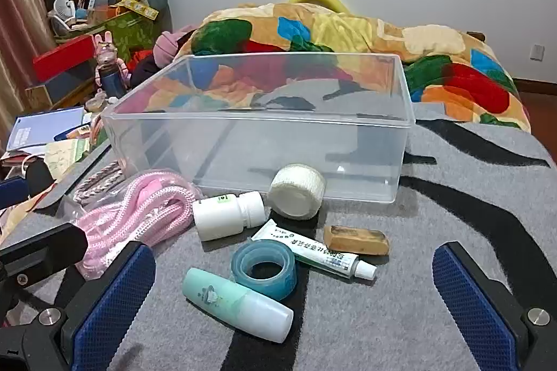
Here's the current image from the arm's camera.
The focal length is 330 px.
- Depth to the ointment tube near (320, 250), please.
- 0.201 m.
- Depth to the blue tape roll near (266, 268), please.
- 0.208 m.
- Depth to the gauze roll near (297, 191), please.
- 0.228 m.
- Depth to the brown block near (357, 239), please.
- 0.197 m.
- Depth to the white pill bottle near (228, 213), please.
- 0.223 m.
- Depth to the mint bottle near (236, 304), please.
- 0.167 m.
